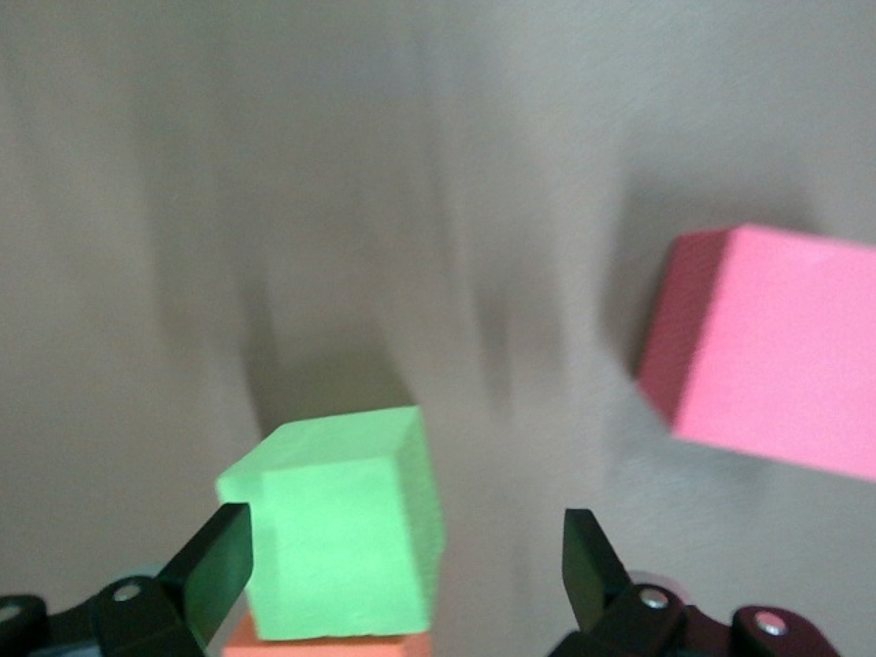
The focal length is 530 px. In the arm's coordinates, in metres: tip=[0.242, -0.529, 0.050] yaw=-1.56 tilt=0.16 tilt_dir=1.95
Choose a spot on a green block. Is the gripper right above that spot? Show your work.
Green block: pixel (338, 492)
Going straight down, the gripper lands at: (409, 535)
Gap right in the picture: about -0.021 m
Gap up in the picture: about 0.014 m
Picture right, in the arm's axes = (cos(yaw), sin(yaw)) = (cos(-1.56), sin(-1.56)) = (0.011, -1.000)
Picture up, in the arm's axes = (-sin(yaw), cos(yaw)) = (1.000, 0.011)
Move = gap right * picture right + gap up * picture up = -0.021 * (0.011, -1.000) + 0.014 * (1.000, 0.011) = (0.014, 0.021) m
Target = tip + move = (0.242, -0.529) + (0.014, 0.021) = (0.256, -0.508) m
Distance to move = sqrt(0.014^2 + 0.021^2) = 0.025 m
Lined up (within 0.02 m)? 0.025 >= 0.02, so no
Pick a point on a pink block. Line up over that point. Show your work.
Pink block: pixel (758, 362)
Going straight down, the gripper lands at: (409, 535)
Gap right in the picture: about 0.099 m
Gap up in the picture: about 0.056 m
Picture right, in the arm's axes = (cos(yaw), sin(yaw)) = (cos(-1.56), sin(-1.56)) = (0.011, -1.000)
Picture up, in the arm's axes = (-sin(yaw), cos(yaw)) = (1.000, 0.011)
Move = gap right * picture right + gap up * picture up = 0.099 * (0.011, -1.000) + 0.056 * (1.000, 0.011) = (0.057, -0.098) m
Target = tip + move = (0.242, -0.529) + (0.057, -0.098) = (0.299, -0.627) m
Distance to move = sqrt(0.057^2 + (-0.098)^2) = 0.113 m
Lined up before moving (within 0.02 m)? 0.113 >= 0.02, so no
